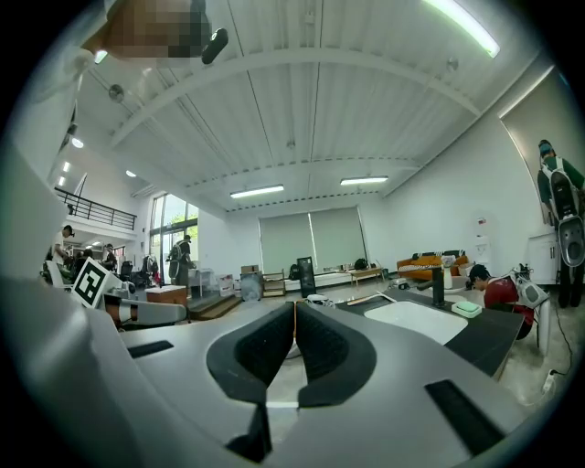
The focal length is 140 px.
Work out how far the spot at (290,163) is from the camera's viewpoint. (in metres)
The spot at (290,163) sits about 2.61 m away.

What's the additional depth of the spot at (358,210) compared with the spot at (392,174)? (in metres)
It's 1.44 m farther away.

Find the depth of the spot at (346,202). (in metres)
Looks like 4.61 m.

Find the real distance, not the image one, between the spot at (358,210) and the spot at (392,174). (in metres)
Approximately 1.72 m.

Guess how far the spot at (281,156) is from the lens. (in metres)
I'd say 2.37 m.

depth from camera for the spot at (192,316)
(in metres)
2.21 m from the camera.

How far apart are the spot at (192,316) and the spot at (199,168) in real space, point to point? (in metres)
3.00 m or so.

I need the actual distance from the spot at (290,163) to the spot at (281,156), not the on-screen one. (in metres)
Looks like 0.28 m.

